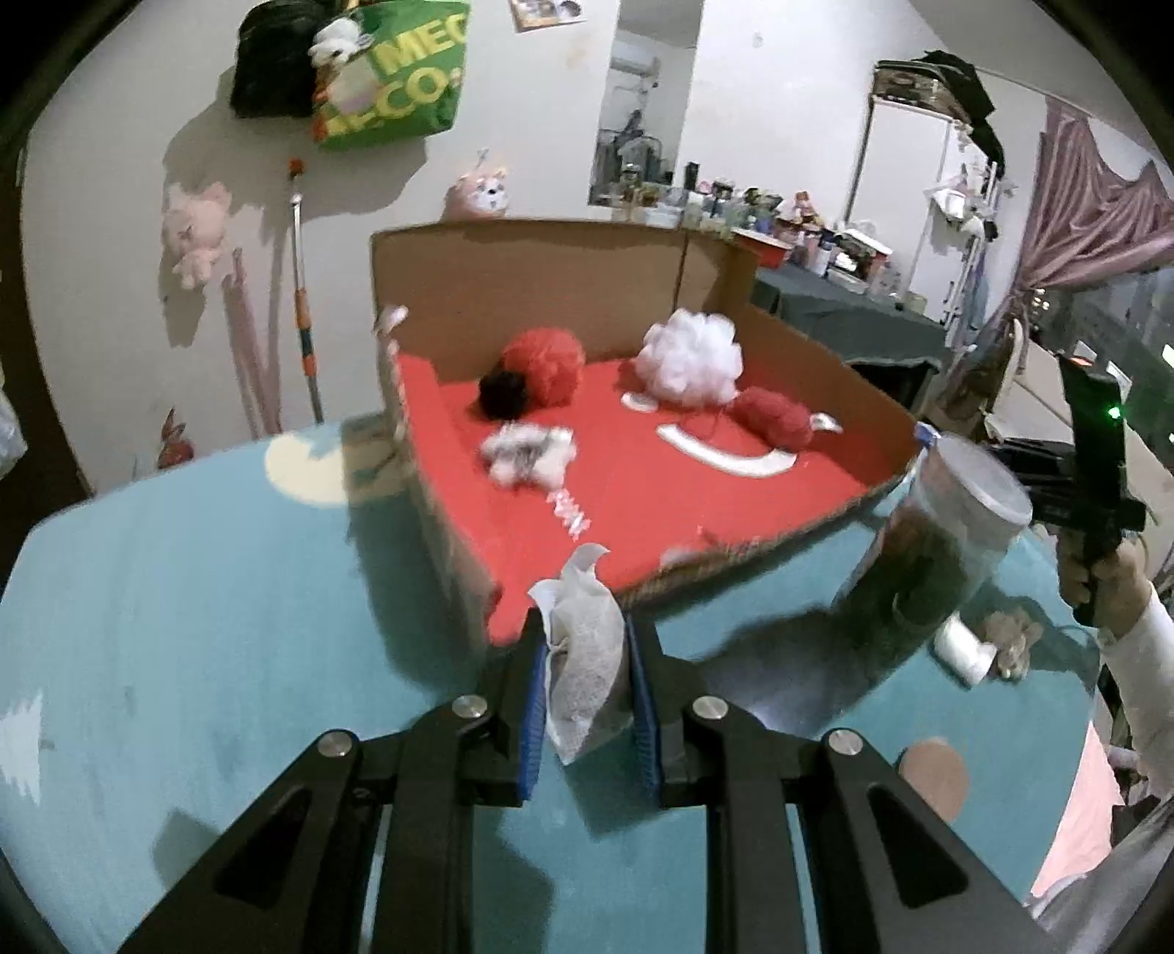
nearer to lens (the cardboard box / the small plush toy): The small plush toy
gripper opening for the small plush toy: 0.058 meters
camera-to-white fabric pouch distance: 0.107 meters
